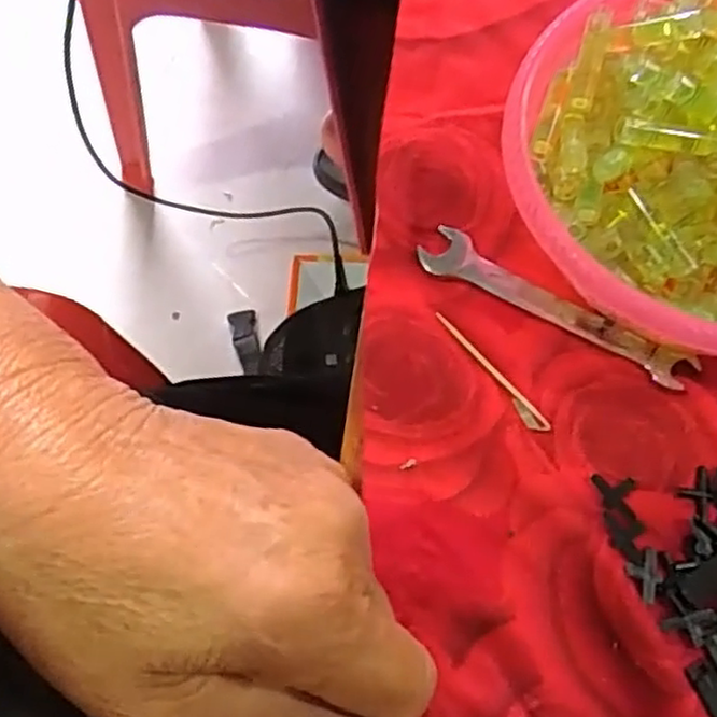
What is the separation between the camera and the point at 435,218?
0.32 meters

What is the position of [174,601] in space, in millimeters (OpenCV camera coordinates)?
(-39, 51, 161)

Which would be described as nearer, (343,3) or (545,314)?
(545,314)

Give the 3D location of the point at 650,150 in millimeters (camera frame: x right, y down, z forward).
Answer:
(110, -78, 284)

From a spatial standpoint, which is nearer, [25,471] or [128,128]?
[25,471]

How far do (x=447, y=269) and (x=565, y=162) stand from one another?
0.06m

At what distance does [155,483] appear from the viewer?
0.566ft

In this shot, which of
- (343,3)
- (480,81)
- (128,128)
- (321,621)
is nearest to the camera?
(321,621)

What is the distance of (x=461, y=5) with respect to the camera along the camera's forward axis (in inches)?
14.55

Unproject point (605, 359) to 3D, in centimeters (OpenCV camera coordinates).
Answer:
(9.7, 0.0, 29.8)

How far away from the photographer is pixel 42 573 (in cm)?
16.2

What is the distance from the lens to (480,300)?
0.31 m

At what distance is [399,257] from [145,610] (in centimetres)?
19.3

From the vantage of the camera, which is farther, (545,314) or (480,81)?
(480,81)

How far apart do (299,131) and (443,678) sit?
80.2 cm

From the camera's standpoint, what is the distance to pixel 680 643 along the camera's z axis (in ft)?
0.84

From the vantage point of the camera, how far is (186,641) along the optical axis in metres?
0.16

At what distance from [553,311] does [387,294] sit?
68 mm

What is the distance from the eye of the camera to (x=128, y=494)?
168 millimetres

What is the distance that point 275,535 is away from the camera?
6.69 inches

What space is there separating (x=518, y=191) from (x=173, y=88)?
706 millimetres

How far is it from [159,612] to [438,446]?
0.482 feet

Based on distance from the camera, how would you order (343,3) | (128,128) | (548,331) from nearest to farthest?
(548,331), (343,3), (128,128)
